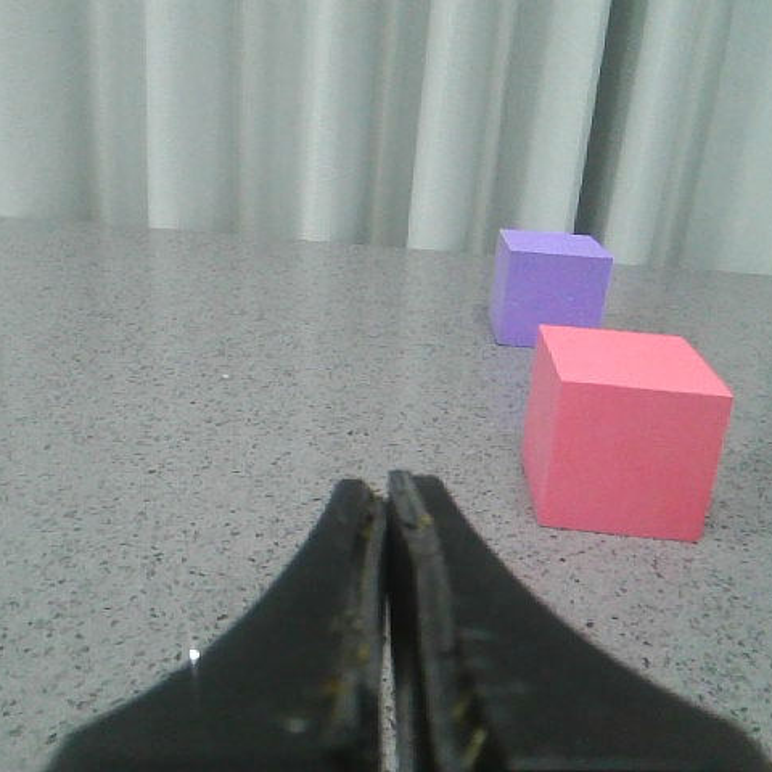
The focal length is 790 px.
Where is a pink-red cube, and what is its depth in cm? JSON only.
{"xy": [624, 430], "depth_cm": 28.0}
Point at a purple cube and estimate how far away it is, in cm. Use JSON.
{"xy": [552, 288], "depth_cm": 47.1}
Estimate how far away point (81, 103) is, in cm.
69.0
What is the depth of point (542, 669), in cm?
6.8
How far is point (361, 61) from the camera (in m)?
0.659
